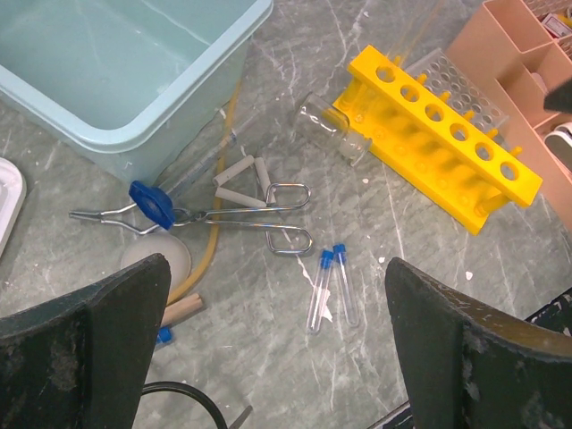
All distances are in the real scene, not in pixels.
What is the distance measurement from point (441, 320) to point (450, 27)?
0.609 metres

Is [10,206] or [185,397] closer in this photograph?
[185,397]

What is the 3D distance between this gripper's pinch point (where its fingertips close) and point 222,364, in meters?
0.246

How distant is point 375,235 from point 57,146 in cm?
35.1

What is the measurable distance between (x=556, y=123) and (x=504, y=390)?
0.547m

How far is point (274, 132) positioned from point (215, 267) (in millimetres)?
173

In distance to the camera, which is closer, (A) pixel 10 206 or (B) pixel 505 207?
(A) pixel 10 206

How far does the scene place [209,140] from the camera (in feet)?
1.420

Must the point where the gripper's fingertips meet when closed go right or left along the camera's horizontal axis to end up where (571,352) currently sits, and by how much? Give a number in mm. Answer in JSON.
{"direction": "right", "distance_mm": 48}

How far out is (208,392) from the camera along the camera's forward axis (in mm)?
347

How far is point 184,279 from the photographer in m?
0.373

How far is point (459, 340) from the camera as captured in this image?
0.082m

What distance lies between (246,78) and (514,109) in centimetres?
34.3

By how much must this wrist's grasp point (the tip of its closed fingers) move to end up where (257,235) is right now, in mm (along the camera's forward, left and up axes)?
(257, 26, -4)

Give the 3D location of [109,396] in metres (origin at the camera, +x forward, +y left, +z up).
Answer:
(0.101, 0.047, -0.048)

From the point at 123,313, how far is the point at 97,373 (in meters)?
0.018

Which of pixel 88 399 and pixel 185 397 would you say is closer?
pixel 88 399

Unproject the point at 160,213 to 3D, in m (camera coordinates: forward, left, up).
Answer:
(0.360, 0.117, 0.001)

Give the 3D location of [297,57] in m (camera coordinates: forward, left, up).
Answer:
(0.498, -0.015, 0.202)

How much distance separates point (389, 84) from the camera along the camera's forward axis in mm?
390

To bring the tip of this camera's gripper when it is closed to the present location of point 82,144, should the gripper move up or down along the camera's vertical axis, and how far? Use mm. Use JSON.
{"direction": "up", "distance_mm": 65}

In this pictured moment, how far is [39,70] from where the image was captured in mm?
421

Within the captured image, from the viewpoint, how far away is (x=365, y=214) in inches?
17.25

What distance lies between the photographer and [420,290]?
0.108 metres

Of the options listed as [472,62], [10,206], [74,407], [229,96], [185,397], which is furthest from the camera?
[472,62]

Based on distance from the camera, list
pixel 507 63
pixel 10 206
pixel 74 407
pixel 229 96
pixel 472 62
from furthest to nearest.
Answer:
pixel 472 62, pixel 507 63, pixel 229 96, pixel 10 206, pixel 74 407

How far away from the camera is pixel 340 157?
1.502 ft
